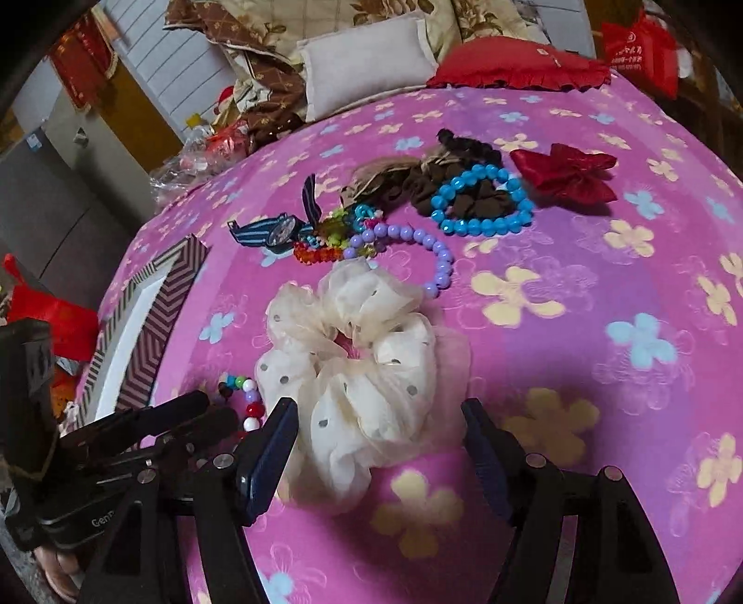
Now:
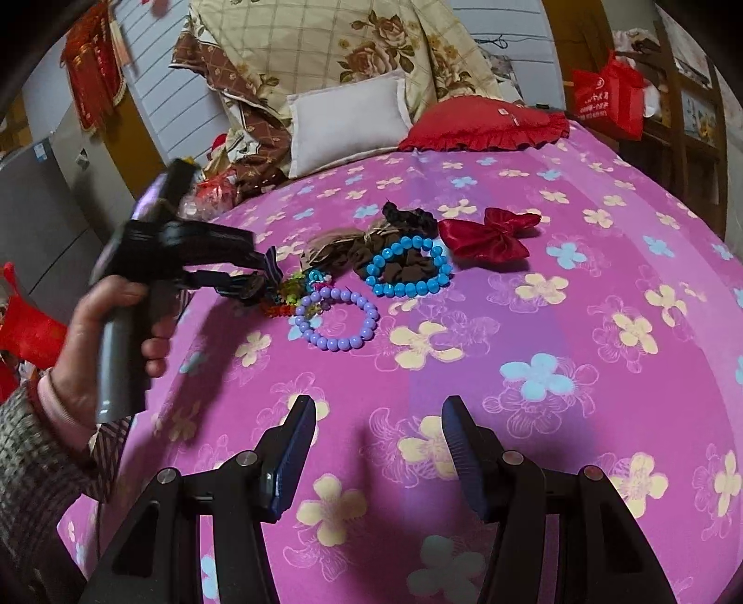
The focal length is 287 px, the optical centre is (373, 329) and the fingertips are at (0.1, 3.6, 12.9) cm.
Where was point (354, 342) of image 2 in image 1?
[429, 291]
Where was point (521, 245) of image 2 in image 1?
[604, 185]
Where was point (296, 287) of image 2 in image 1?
[340, 226]
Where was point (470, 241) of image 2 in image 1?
[551, 175]
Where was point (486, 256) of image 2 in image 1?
[568, 195]
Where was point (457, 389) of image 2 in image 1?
[563, 353]
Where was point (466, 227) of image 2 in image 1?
[542, 160]
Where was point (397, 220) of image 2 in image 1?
[458, 148]
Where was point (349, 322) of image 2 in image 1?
[415, 266]
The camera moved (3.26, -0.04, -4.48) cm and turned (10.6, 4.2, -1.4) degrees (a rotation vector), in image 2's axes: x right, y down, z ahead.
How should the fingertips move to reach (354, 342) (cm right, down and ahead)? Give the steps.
Match in image 1: (429, 291)
Lens distortion: small
With the camera's turn undone = (429, 291) rotated by (-10.6, -4.2, 1.4) degrees = (407, 346)
Disparity in x = 407 − 354 = 53 px
Pixels from centre = 407 − 373 = 34 px
Depth = (focal length × move right − pixels from centre × move ahead) ÷ disparity = (287 × 3.26 − 34 × (-4.48)) ÷ 53 = (935.62 − (-152.32)) ÷ 53 = 1087.94 ÷ 53 = 20.5 cm
Right of the camera = (x − centre x) × depth ÷ focal length = (354 − 373) × 20.5 ÷ 287 = -1.4 cm
Down from the camera = (y − centre y) × depth ÷ focal length = (342 − 329) × 20.5 ÷ 287 = 0.9 cm
Offset = (right, down, depth) − fingertips = (-1.4, 0.9, 20.5) − (0.1, 3.6, 12.9) = (-1.5, -2.7, 7.6) cm
If I closed now, would that point be between the fingertips? no
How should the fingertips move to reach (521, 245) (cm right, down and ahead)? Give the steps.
Match in image 1: (604, 185)
Lens distortion: too large to triangulate
Depth by eye ≈ 19.9 cm
Right of the camera ≈ 11.8 cm
Down from the camera ≈ -6.7 cm
Offset = (right, down, depth) − fingertips = (11.8, -6.7, 19.9) − (0.1, 3.6, 12.9) = (11.7, -10.3, 7.0) cm
If I closed now, would that point be between the fingertips? no
